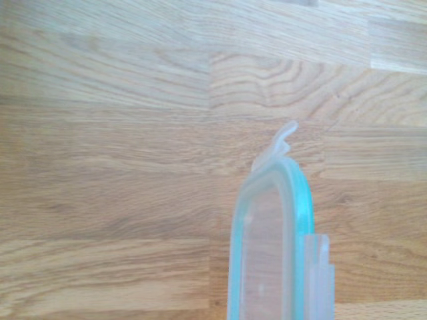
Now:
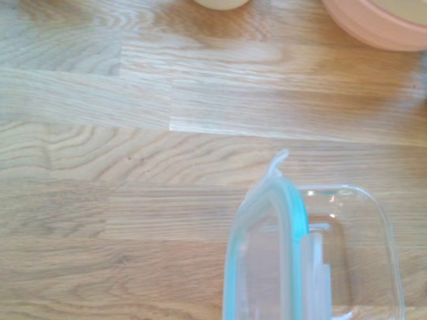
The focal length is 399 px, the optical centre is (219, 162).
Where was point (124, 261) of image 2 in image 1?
[346, 201]
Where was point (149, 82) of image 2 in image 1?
[346, 15]
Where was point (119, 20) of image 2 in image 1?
out of view
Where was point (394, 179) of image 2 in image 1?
out of view
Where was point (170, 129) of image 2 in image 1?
[371, 66]
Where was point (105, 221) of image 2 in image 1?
[323, 160]
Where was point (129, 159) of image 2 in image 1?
[338, 97]
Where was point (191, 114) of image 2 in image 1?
[389, 51]
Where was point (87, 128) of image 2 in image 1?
[295, 63]
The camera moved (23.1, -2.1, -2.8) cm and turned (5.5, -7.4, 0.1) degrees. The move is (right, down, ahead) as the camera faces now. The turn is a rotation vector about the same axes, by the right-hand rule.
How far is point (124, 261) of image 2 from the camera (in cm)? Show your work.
In image 1: (346, 201)
Lens distortion: small
Without the rotation = (346, 201) rotated by (-5.5, 7.4, -0.1) degrees = (408, 243)
Disparity in x = 408 - 124 = 284 px
Pixels from centre = 408 - 219 = 189 px
Depth = (focal length * move right - pixels from centre * move ahead) / disparity = (399 * 23.1 - 189 * (-2.8)) / 284 = (9216.9 - (-529.2)) / 284 = 9746.1 / 284 = 34.3 cm
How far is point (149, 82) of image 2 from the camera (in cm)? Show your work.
In image 1: (346, 15)
Lens distortion: small
Without the rotation = (346, 15) rotated by (-5.5, 7.4, -0.1) degrees = (400, 51)
Disparity in x = 400 - 149 = 251 px
Pixels from centre = 400 - 219 = 181 px
Depth = (focal length * move right - pixels from centre * move ahead) / disparity = (399 * 23.1 - 181 * (-2.8)) / 251 = (9216.9 - (-506.8)) / 251 = 9723.7 / 251 = 38.7 cm
